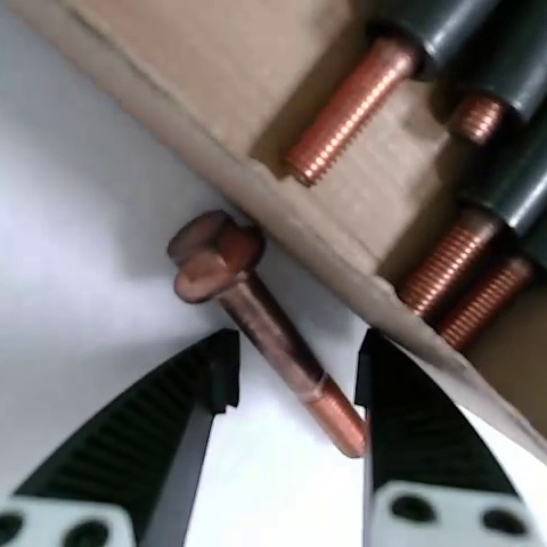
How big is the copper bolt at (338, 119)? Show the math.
True span ≈ 3.6 cm
Edge pixels: (292, 173), (407, 42)
Span in the image = √((407 - 292)² + (173 - 42)²) = 174 px
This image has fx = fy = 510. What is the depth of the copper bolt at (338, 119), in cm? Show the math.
Depth = focal length × true span / span in the image = 510 × 3.6 / 174 = 10.6 cm
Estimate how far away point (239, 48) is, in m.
0.110
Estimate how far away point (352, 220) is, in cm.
12.7
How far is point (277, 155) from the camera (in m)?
0.118
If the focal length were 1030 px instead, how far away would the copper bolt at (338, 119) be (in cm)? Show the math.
Depth = focal length × true span / span in the image = 1030 × 3.6 / 174 = 21.3 cm
